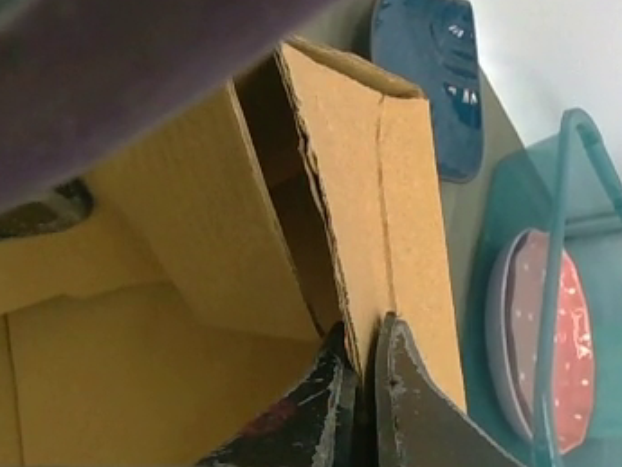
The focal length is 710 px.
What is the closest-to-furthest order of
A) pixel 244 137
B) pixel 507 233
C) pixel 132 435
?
pixel 244 137 < pixel 132 435 < pixel 507 233

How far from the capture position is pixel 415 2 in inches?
20.27

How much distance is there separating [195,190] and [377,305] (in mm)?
42

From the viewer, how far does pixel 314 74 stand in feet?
0.44

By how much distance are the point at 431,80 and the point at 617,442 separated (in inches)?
14.75

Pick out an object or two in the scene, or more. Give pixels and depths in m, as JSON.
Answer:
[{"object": "cardboard wall", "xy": [402, 215], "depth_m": 0.155}]

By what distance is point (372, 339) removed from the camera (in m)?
0.13

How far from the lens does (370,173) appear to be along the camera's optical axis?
0.15 m

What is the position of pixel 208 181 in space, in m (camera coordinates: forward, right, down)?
(0.134, -0.019, -0.010)

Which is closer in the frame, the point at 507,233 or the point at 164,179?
the point at 164,179

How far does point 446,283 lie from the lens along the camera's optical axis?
0.524 ft

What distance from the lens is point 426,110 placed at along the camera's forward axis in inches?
6.53

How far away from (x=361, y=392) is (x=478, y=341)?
18.49 inches

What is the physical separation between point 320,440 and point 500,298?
0.49 m

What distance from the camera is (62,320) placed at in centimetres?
23.3

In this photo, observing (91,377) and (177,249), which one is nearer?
(177,249)

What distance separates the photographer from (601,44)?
0.64 meters

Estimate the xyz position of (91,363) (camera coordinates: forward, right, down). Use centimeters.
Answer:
(22.7, -6.8, 4.1)
